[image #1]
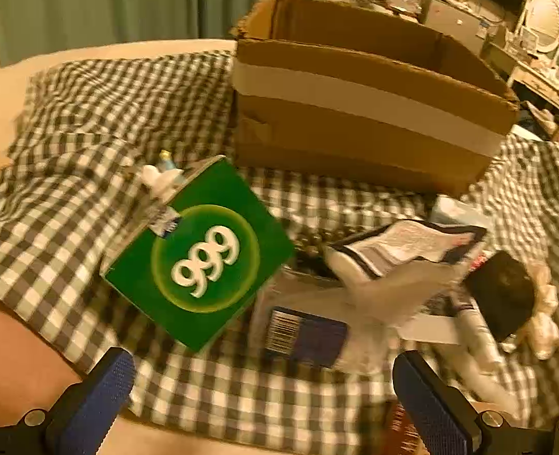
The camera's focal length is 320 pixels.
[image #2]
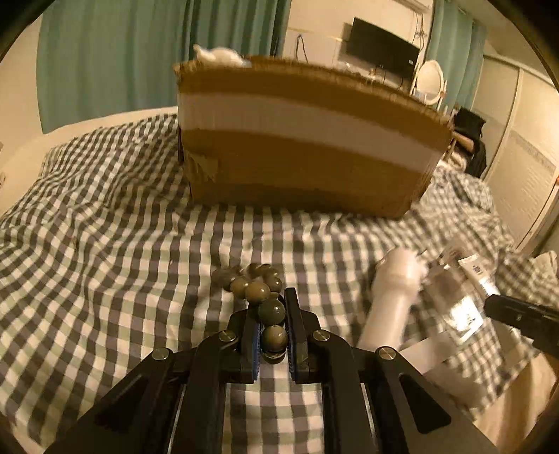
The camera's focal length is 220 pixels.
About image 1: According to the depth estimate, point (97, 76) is 0.38 m from the camera.
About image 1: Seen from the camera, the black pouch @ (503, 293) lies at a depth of 0.21 m.
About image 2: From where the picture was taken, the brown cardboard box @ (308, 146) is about 0.17 m away.
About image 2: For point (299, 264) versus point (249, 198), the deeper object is point (249, 198).
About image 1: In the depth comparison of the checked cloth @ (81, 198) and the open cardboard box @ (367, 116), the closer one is the checked cloth.
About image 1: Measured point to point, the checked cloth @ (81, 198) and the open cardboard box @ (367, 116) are 0.25 m apart.
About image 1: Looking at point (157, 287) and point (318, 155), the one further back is point (318, 155).
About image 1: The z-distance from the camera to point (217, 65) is 0.46 m.
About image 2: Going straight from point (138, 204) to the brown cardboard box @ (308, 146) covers 0.18 m.
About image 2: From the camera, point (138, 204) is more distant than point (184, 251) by 0.03 m.
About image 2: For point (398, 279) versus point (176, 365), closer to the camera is point (176, 365).
